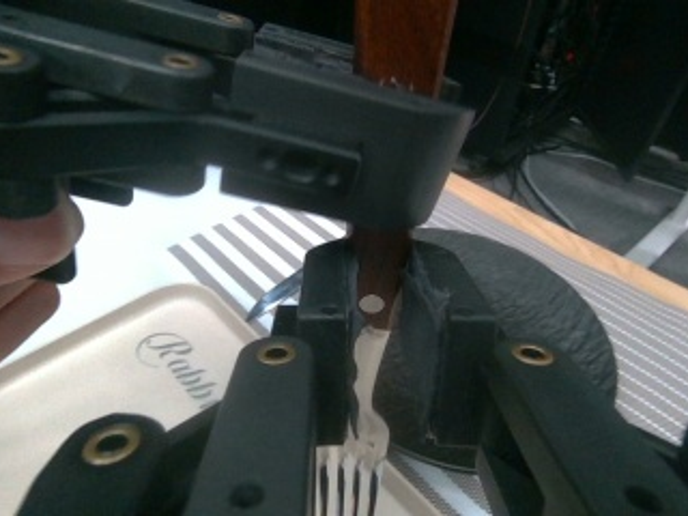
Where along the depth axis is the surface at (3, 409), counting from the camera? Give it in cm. It's roughly 27.9 cm from the lens.
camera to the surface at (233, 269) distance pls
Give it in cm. 38.5 cm.
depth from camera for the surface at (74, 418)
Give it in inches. Estimated at 10.9 in.
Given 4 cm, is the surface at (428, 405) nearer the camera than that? no
